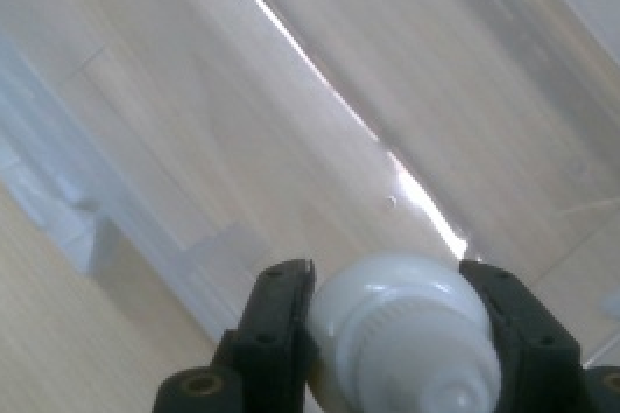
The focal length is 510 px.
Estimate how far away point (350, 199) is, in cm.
23.4
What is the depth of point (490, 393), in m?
0.07
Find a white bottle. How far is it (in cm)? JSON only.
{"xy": [402, 362], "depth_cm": 6.9}
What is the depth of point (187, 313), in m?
0.23
